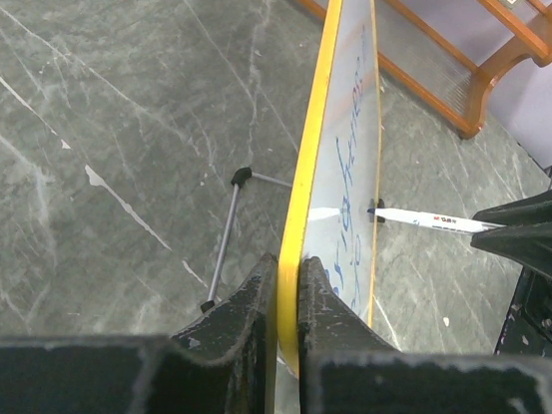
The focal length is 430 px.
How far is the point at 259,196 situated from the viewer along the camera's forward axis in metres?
0.430

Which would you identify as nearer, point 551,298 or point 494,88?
point 551,298

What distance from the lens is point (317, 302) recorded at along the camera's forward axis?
9.7 centimetres

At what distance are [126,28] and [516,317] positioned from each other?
560mm

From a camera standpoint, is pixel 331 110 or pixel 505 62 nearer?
pixel 331 110

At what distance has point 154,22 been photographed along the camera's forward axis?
0.473 meters

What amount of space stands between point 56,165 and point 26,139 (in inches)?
1.20

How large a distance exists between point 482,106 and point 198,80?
0.457 meters

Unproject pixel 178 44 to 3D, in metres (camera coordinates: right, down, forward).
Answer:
(-0.104, -0.174, 0.473)

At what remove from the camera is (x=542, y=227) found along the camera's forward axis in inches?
9.44

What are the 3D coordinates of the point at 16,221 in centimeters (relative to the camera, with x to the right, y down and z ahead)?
(-18.8, 1.1, 32.6)

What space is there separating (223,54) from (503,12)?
0.365 metres

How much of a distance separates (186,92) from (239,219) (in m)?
0.147

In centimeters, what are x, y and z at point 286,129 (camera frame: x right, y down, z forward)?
(1.4, -8.7, 48.8)

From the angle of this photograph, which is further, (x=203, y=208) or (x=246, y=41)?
(x=246, y=41)

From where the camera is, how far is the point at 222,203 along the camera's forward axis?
0.408m

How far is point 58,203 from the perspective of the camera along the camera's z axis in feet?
1.131

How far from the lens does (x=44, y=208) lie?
338 mm

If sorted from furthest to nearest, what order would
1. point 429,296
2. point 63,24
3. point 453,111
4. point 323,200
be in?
point 453,111 > point 429,296 > point 63,24 > point 323,200

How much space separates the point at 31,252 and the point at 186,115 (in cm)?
18.9

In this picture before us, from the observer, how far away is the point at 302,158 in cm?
15.3

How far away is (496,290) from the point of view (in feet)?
1.723

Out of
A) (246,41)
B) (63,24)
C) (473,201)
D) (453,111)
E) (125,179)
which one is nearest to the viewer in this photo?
(125,179)
